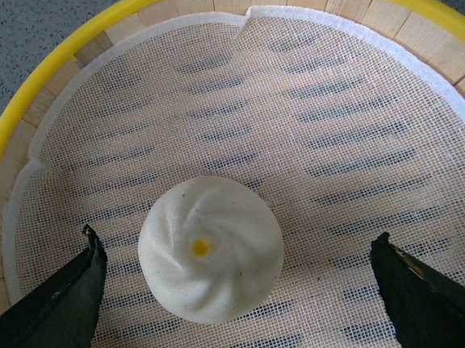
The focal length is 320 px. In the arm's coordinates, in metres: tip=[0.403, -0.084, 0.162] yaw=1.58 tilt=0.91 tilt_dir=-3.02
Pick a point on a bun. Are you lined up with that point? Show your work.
Bun: at (211, 260)
Spot straight below the gripper: (235, 256)
Error right in the picture ≈ -0.008 m
Error up in the picture ≈ -0.002 m
Picture right, in the arm's axes = (cos(yaw), sin(yaw)) = (cos(1.58), sin(1.58)) = (-0.009, 1.000)
Picture up, in the arm's axes = (-sin(yaw), cos(yaw)) = (-1.000, -0.009)
Move = error right · picture right + error up · picture up = -0.008 · (-0.009, 1.000) + (-0.002) · (-1.000, -0.009) = (0.002, -0.008) m
Goal = tip + move = (0.403, -0.084) + (0.002, -0.008) = (0.405, -0.092) m
Distance to move = √(0.002² + (-0.008)²) = 0.008 m
Lined up (within 0.02 m)? 0.008 < 0.02, so yes
